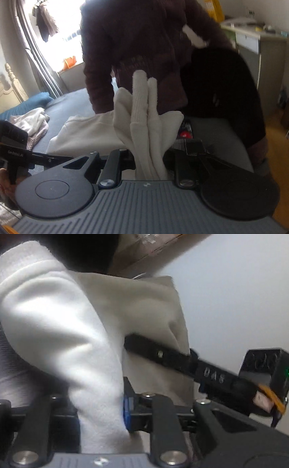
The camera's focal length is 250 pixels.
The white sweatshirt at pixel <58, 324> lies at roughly 126 millimetres from the camera.
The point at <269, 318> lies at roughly 1130 millimetres from the camera.
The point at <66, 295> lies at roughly 134 millimetres from the camera.
